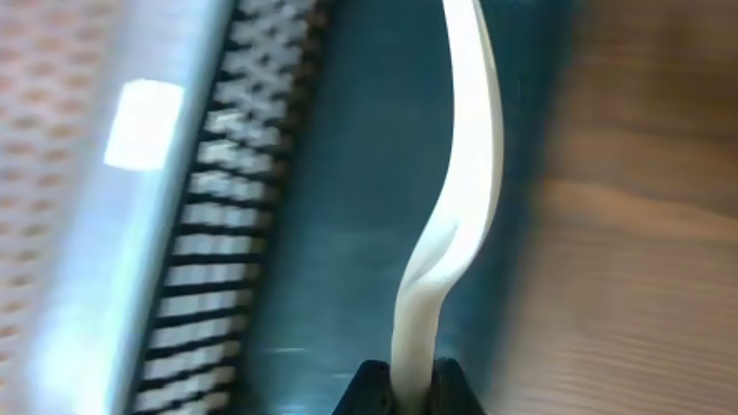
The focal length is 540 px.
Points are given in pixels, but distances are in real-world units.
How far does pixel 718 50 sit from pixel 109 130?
0.981 ft

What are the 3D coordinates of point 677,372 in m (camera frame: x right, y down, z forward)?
(0.136, 0.073, 0.229)

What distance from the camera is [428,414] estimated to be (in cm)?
7.3

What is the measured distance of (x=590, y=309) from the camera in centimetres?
24.0

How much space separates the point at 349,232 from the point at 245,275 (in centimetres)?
5.2

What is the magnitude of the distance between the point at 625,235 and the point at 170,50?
24.5cm

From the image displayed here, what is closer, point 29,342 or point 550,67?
point 550,67

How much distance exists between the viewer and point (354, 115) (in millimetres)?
270

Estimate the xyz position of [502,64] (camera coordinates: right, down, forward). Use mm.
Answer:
(65, -69, 256)

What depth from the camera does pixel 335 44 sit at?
270 mm

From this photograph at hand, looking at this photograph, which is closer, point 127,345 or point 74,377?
point 127,345

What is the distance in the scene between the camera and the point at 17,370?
27.0 centimetres

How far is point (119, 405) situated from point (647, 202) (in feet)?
0.75

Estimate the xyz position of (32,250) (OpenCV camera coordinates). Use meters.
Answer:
(-0.156, 0.020, 0.261)

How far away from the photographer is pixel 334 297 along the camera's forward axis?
0.27m

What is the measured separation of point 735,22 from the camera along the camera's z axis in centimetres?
23.3

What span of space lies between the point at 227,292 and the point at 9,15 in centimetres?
15.1

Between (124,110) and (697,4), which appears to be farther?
(124,110)

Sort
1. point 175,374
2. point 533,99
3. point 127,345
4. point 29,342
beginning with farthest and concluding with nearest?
point 29,342 → point 533,99 → point 175,374 → point 127,345

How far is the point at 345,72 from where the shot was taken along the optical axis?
0.27 meters

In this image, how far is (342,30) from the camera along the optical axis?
271mm

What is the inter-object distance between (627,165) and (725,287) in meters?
0.07

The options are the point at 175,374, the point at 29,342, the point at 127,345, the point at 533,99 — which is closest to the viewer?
the point at 127,345
